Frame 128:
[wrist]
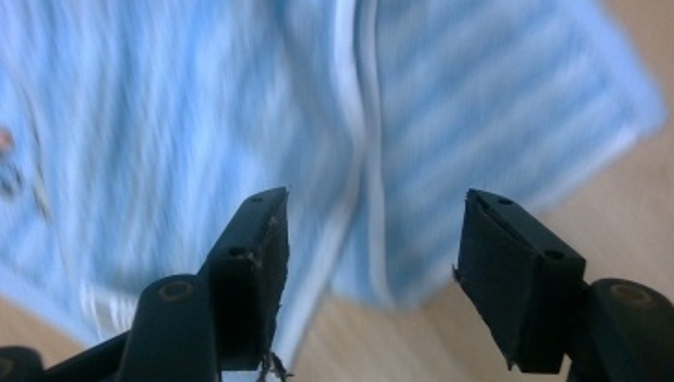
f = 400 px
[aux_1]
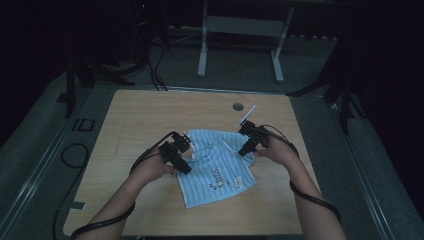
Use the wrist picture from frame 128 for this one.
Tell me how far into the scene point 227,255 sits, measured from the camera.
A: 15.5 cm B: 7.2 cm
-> B
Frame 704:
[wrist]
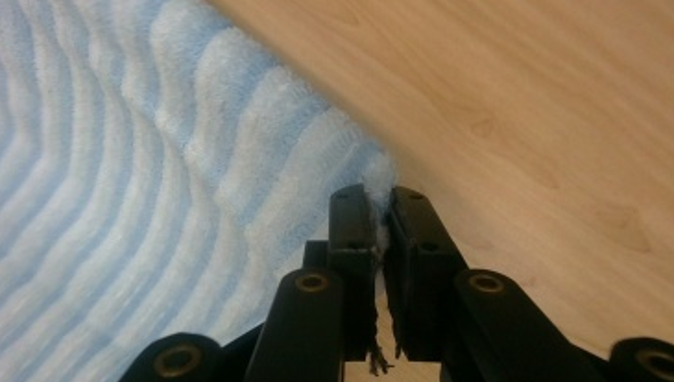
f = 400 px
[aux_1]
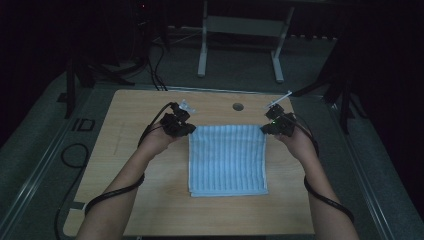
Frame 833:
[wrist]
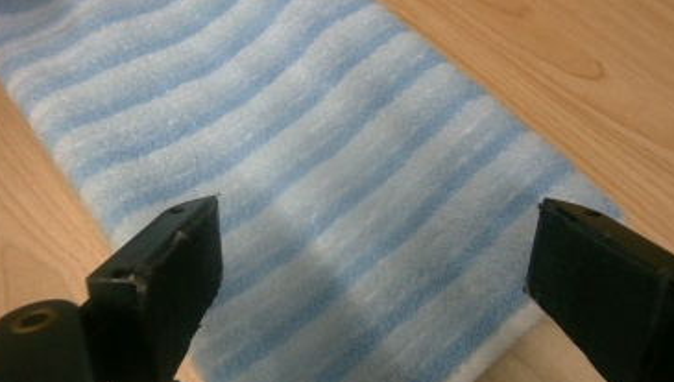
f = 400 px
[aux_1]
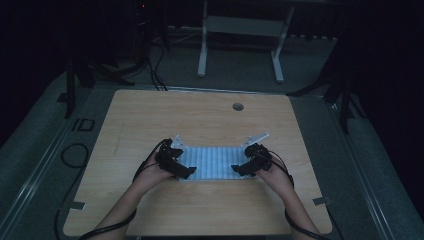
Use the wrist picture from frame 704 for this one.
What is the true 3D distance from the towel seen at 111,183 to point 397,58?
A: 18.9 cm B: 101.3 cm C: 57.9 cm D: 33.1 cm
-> A
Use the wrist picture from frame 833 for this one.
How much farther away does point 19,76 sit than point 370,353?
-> 2.2 cm
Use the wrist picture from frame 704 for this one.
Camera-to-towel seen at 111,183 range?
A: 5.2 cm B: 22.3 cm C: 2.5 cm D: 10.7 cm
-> B
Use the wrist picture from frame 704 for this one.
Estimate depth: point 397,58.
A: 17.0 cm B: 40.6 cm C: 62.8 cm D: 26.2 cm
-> D
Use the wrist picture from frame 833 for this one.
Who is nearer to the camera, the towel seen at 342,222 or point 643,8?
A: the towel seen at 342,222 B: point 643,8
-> A
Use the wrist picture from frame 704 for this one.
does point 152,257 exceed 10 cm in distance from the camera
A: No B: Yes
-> B
